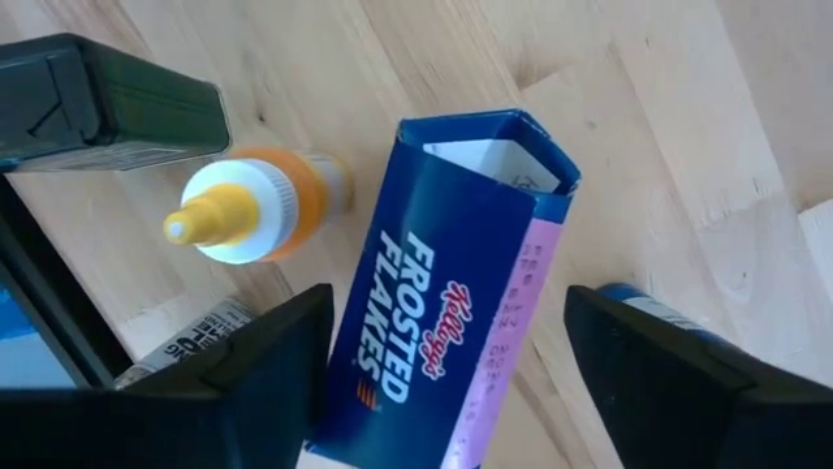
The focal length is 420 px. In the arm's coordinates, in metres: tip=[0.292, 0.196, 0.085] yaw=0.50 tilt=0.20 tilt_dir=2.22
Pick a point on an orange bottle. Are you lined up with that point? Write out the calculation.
Orange bottle: at (247, 214)
Where the gripper would land: (455, 304)
Offset right in the picture ≈ -0.051 m
Offset up in the picture ≈ 0.023 m
Picture right, in the arm's axes = (cos(yaw), sin(yaw)) = (cos(0.50), sin(0.50)) = (0.878, 0.479)
Picture up, in the arm's axes = (-sin(yaw), cos(yaw)) = (-0.479, 0.878)
Move = offset right * picture right + offset up * picture up = -0.051 * (0.878, 0.479) + 0.023 * (-0.479, 0.878) = (-0.056, -0.004) m
New position = tip + move = (0.292, 0.196) + (-0.056, -0.004) = (0.236, 0.192) m
Length of the move = sqrt((-0.056)^2 + (-0.004)^2) = 0.056 m
Lined up (within 0.02 m)? 0.056 >= 0.02, so no
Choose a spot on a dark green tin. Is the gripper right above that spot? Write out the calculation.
Dark green tin: at (106, 106)
Where the gripper would land: (455, 304)
Offset right in the picture ≈ -0.098 m
Offset up in the picture ≈ 0.051 m
Picture right, in the arm's axes = (cos(yaw), sin(yaw)) = (cos(0.50), sin(0.50)) = (0.878, 0.479)
Picture up, in the arm's axes = (-sin(yaw), cos(yaw)) = (-0.479, 0.878)
Move = offset right * picture right + offset up * picture up = -0.098 * (0.878, 0.479) + 0.051 * (-0.479, 0.878) = (-0.110, -0.002) m
New position = tip + move = (0.292, 0.196) + (-0.110, -0.002) = (0.182, 0.194) m
Length of the move = sqrt((-0.110)^2 + (-0.002)^2) = 0.110 m
Lined up (within 0.02 m)? 0.110 >= 0.02, so no
